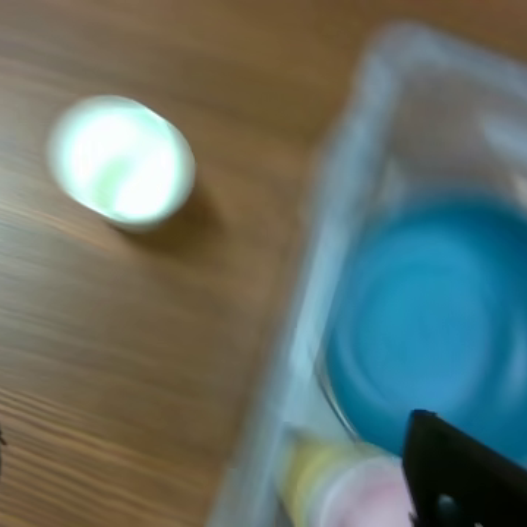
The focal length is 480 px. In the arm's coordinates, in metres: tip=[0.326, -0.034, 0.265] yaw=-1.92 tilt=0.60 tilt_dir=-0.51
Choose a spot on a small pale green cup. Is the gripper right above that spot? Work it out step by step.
Small pale green cup: pixel (119, 161)
Going straight down, the gripper lands at: (164, 356)
Offset right in the picture ≈ -0.034 m
Offset up in the picture ≈ 0.127 m
Picture right, in the arm's axes = (cos(yaw), sin(yaw)) = (cos(-1.92), sin(-1.92)) = (-0.342, -0.940)
Picture up, in the arm's axes = (-sin(yaw), cos(yaw)) = (0.940, -0.342)
Move = offset right × picture right + offset up × picture up = -0.034 × (-0.342, -0.940) + 0.127 × (0.940, -0.342) = (0.131, -0.011) m
Goal = tip + move = (0.326, -0.034) + (0.131, -0.011) = (0.457, -0.045) m
Distance to move = √(0.131² + (-0.011)²) = 0.131 m
Lined up (within 0.02 m)? 0.131 ≥ 0.02, so no
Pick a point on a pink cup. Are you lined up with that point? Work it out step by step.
Pink cup: pixel (365, 491)
Going straight down, the gripper lands at: (164, 356)
Offset right in the picture ≈ 0.100 m
Offset up in the picture ≈ -0.061 m
Picture right, in the arm's axes = (cos(yaw), sin(yaw)) = (cos(-1.92), sin(-1.92)) = (-0.342, -0.940)
Picture up, in the arm's axes = (-sin(yaw), cos(yaw)) = (0.940, -0.342)
Move = offset right × picture right + offset up × picture up = 0.100 × (-0.342, -0.940) + (-0.061) × (0.940, -0.342) = (-0.092, -0.073) m
Goal = tip + move = (0.326, -0.034) + (-0.092, -0.073) = (0.234, -0.107) m
Distance to move = √((-0.092)² + (-0.073)²) = 0.117 m
Lined up (within 0.02 m)? 0.117 ≥ 0.02, so no
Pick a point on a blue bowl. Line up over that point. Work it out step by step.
Blue bowl: pixel (461, 330)
Going straight down, the gripper lands at: (164, 356)
Offset right in the picture ≈ 0.234 m
Offset up in the picture ≈ 0.021 m
Picture right, in the arm's axes = (cos(yaw), sin(yaw)) = (cos(-1.92), sin(-1.92)) = (-0.342, -0.940)
Picture up, in the arm's axes = (-sin(yaw), cos(yaw)) = (0.940, -0.342)
Move = offset right × picture right + offset up × picture up = 0.234 × (-0.342, -0.940) + 0.021 × (0.940, -0.342) = (-0.060, -0.227) m
Goal = tip + move = (0.326, -0.034) + (-0.060, -0.227) = (0.266, -0.261) m
Distance to move = √((-0.060)² + (-0.227)²) = 0.235 m
Lined up before the move (within 0.02 m)? 0.235 ≥ 0.02, so no
